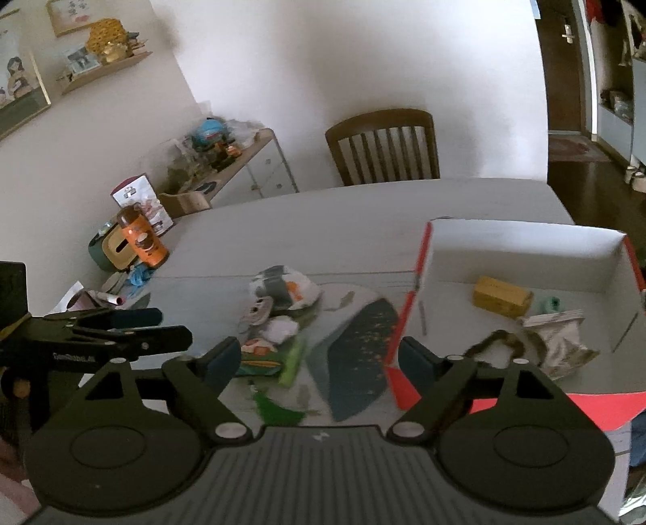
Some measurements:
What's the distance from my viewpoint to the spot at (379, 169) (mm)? Roughly 1237 millimetres.
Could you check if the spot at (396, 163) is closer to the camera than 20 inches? No.
